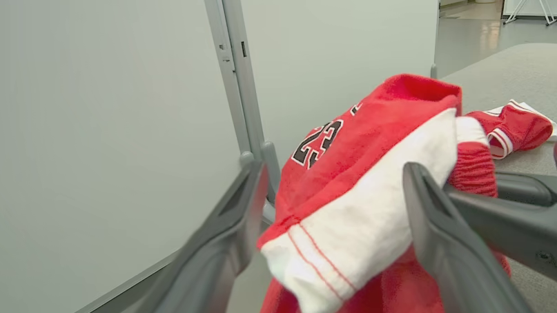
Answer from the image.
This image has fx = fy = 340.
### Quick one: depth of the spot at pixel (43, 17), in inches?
About 22.1 inches.

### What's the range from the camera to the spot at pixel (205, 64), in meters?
Roughly 0.749 meters from the viewpoint.

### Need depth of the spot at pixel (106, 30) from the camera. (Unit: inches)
The spot at pixel (106, 30) sits about 24.4 inches away.

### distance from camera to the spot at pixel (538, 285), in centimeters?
32.2 centimeters or so.

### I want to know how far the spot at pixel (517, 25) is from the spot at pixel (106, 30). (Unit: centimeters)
Looks like 385.6 centimeters.

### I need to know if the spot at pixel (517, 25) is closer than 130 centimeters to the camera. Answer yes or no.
no

